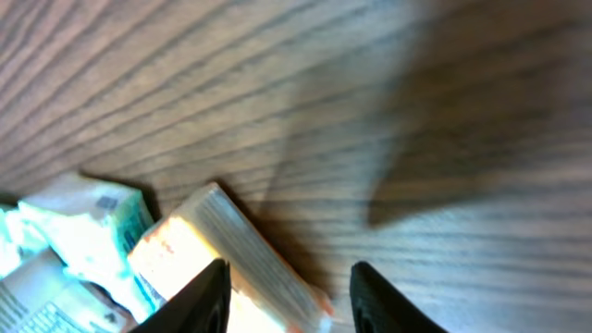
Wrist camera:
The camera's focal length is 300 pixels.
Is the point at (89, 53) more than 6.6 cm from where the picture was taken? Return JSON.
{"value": true}
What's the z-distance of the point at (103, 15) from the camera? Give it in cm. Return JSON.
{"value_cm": 10.0}
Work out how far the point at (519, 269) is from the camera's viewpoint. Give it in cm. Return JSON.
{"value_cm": 9.2}
